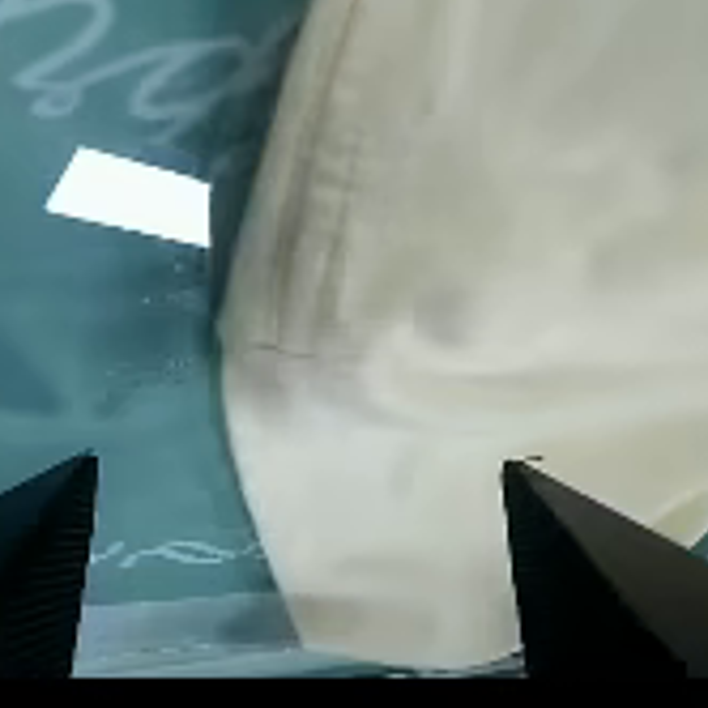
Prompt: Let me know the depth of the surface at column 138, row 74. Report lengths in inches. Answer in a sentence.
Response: The distance from the camera to the surface at column 138, row 74 is 5.4 inches.

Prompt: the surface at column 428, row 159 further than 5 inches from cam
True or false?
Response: true

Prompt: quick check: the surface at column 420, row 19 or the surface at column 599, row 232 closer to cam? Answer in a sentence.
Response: In the comparison between the surface at column 420, row 19 and the surface at column 599, row 232, the closer to the camera is the surface at column 420, row 19.

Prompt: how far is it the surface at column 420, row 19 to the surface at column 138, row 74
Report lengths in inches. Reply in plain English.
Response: Straight-line distance, the surface at column 420, row 19 to the surface at column 138, row 74: 1.7 inches.

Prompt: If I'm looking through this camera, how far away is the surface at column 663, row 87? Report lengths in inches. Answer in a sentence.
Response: The camera depth at the surface at column 663, row 87 is 7.3 inches.

